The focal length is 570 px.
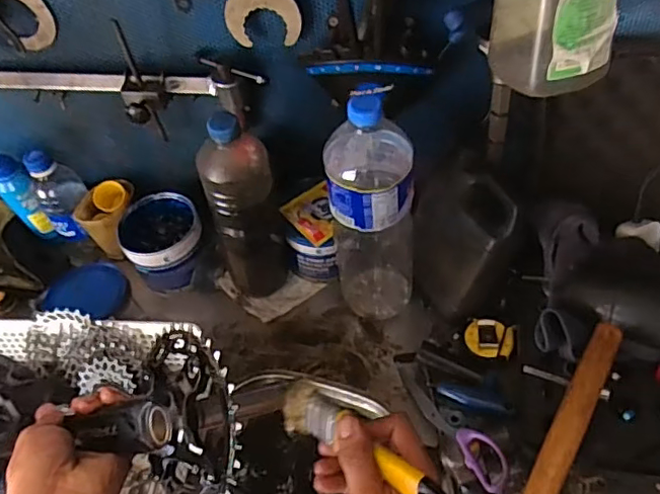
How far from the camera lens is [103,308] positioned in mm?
766

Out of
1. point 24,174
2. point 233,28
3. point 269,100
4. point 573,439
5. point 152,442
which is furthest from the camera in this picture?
point 24,174

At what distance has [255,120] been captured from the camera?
0.689 metres

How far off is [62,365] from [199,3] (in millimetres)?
429

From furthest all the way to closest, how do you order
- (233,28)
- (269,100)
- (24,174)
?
(24,174), (269,100), (233,28)

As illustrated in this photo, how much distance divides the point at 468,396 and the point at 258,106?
0.404m

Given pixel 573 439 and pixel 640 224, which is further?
pixel 640 224

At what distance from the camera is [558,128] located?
613mm

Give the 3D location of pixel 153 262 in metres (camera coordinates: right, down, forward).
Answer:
(-0.220, 0.020, 0.726)

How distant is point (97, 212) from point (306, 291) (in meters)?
0.298

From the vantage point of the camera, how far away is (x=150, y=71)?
65.1cm

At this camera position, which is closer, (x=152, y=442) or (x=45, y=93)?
(x=152, y=442)

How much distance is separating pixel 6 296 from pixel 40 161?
0.649 ft

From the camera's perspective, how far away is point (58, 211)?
776 mm

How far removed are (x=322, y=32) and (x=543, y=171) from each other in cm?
28.6

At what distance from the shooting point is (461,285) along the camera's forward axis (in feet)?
2.106

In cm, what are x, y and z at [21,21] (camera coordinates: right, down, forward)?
(-32.4, -23.8, 62.0)

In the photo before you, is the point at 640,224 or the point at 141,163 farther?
the point at 141,163

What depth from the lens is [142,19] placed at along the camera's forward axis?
0.618m

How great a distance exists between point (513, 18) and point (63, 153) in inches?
24.52

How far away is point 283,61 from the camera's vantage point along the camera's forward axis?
2.045 ft

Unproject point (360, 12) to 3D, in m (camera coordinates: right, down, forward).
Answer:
(0.029, -0.220, 0.537)

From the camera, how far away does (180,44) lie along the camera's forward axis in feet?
2.068
